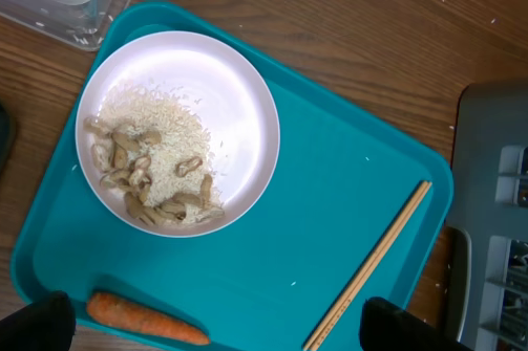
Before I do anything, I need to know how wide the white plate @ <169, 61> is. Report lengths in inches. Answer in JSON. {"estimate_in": 7.3}
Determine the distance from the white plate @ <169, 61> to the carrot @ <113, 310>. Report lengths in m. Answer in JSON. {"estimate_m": 0.232}
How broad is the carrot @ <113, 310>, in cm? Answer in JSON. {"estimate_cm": 2.2}
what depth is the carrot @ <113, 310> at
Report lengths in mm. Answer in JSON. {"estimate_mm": 305}
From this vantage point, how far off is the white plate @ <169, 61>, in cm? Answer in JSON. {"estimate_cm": 31.3}
